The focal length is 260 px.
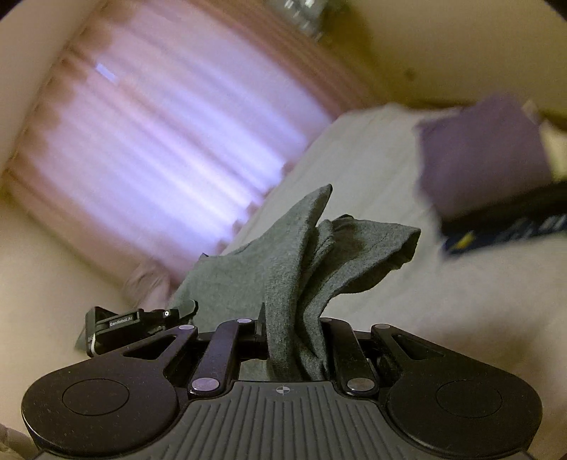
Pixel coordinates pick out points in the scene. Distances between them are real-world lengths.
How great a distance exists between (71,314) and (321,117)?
7.912 ft

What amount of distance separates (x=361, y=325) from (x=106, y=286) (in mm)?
2277

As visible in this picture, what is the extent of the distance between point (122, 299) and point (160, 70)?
1891 mm

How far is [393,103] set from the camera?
1.865 meters

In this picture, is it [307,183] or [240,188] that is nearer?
[307,183]

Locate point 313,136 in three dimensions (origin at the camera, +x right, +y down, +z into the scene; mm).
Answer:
(213, -788, 1817)

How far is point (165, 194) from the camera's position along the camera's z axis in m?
1.789

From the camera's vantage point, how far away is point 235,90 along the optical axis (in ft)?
5.005

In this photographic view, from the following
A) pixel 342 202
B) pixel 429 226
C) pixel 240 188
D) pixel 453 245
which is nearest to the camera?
pixel 453 245

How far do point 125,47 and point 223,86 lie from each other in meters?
0.849

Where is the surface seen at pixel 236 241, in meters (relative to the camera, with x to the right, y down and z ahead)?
(-0.263, -0.015, 1.434)

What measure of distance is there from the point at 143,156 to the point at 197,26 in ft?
3.344

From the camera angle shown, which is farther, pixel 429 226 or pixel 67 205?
pixel 67 205

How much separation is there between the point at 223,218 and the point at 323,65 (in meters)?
1.364

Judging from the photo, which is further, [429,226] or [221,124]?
[221,124]

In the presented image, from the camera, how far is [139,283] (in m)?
1.972

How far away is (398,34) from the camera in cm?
125.1

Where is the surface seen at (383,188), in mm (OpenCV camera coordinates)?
(273, -154, 681)

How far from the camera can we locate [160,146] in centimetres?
162.0

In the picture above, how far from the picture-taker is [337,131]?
3.904 feet

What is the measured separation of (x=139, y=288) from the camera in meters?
1.979

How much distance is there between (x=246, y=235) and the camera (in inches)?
53.30

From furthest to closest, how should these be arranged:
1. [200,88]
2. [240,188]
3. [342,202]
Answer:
[240,188], [200,88], [342,202]
